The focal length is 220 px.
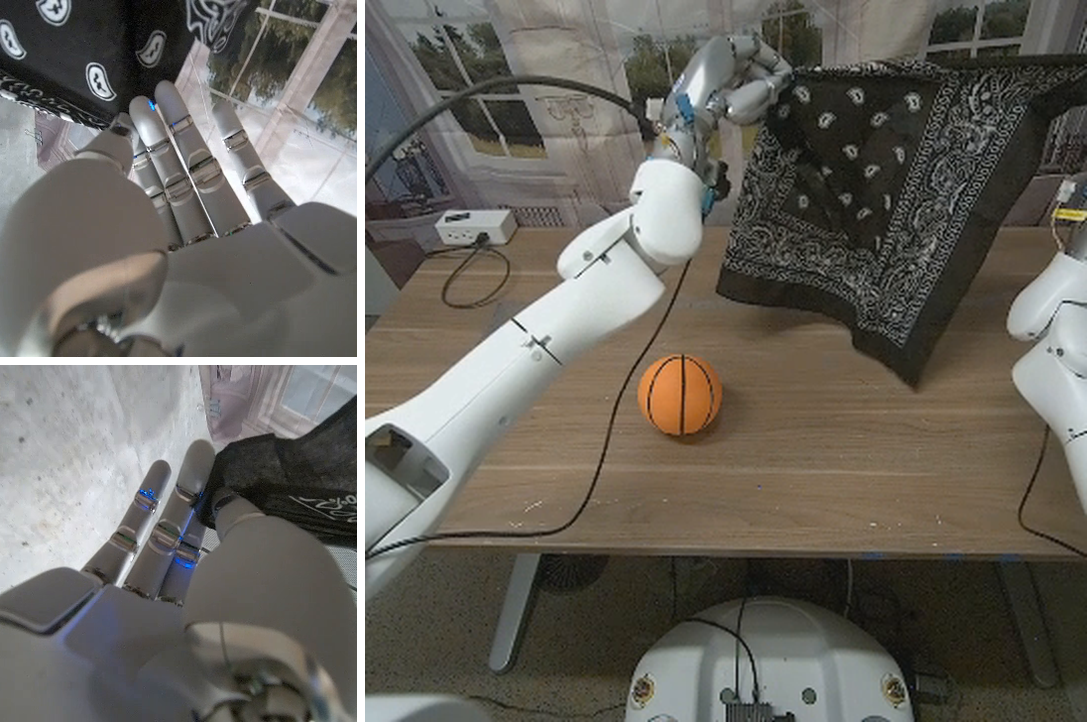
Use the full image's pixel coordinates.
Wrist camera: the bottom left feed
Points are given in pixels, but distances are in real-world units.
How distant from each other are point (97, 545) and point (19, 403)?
15.78 inches

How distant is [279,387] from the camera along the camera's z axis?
50.7 centimetres

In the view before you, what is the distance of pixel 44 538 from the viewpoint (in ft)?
1.652

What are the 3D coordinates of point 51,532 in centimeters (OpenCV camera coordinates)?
(-29.4, -2.2, 51.3)

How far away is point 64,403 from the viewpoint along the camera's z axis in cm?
41.4

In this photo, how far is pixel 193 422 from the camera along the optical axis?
2.997 ft

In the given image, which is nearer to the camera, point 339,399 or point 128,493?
point 339,399

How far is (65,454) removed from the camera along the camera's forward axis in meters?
0.461

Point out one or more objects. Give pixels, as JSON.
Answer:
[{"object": "bandana", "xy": [353, 474]}]

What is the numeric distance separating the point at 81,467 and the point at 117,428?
5.32 inches

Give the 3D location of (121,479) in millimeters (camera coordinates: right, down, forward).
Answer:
(-169, -175, 659)

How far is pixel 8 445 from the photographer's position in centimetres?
35.9

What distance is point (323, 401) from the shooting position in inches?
17.85

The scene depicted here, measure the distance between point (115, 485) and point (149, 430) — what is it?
0.622ft

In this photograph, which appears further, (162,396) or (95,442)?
(162,396)

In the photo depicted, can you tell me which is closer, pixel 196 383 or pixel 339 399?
pixel 339 399

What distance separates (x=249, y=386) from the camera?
0.565 m

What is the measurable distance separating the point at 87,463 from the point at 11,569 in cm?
26.8
